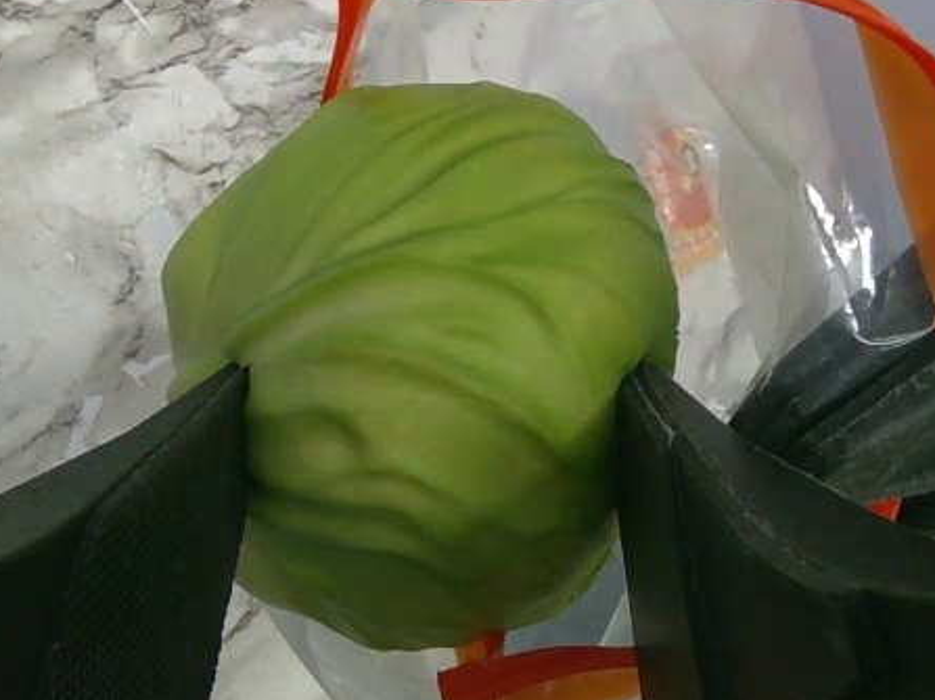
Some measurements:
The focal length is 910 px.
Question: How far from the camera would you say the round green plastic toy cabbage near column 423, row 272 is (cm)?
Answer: 12.3

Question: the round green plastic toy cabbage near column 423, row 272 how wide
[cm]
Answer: 7.8

